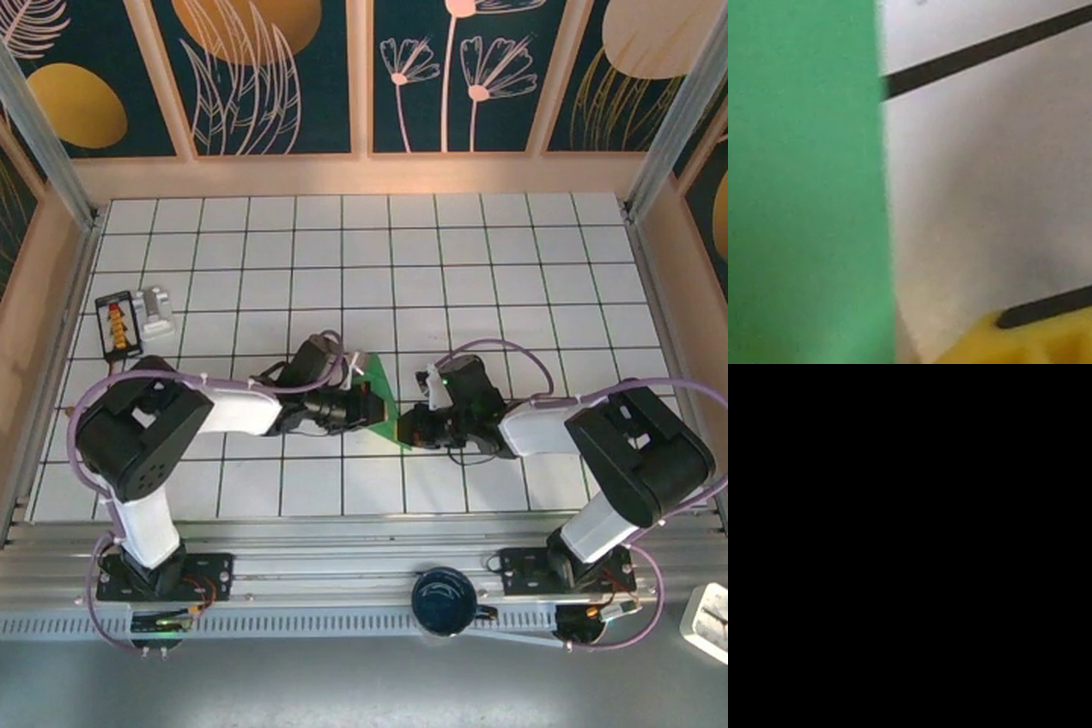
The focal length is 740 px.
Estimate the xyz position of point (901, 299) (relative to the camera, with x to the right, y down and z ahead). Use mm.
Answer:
(-2, 21, 131)

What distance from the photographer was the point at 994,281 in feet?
0.513

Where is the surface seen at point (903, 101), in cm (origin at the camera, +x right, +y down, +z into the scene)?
(-0.1, -1.3, 12.4)

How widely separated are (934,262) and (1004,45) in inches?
1.78

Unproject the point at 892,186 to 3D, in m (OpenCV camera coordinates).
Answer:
(-0.003, 0.001, 0.124)

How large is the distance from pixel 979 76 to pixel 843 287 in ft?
0.186

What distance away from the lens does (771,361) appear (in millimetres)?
96

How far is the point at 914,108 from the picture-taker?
0.126 m

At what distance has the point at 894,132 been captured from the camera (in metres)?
0.123

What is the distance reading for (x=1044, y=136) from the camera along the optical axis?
16.6 cm

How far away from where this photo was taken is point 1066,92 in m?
0.172

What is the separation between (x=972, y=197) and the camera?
0.475 feet

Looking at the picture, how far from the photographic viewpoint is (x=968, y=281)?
0.486 feet

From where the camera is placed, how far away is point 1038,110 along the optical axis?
163 millimetres
